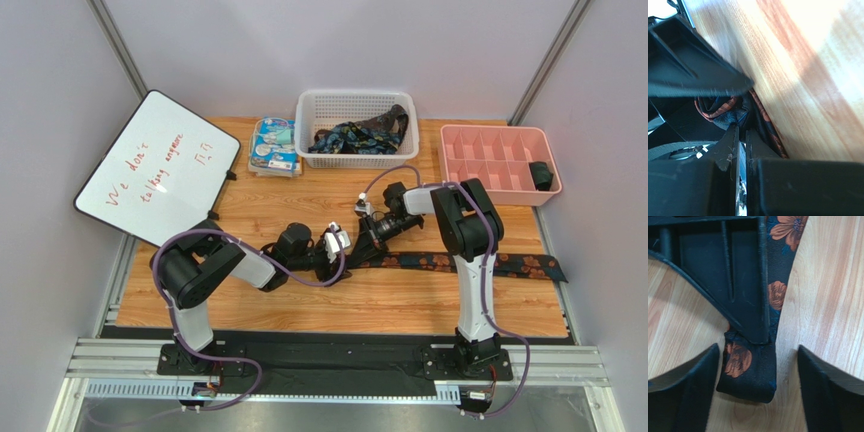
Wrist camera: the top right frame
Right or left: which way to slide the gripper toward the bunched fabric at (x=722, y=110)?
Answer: Left.
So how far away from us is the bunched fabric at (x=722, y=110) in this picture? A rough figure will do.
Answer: 142mm.
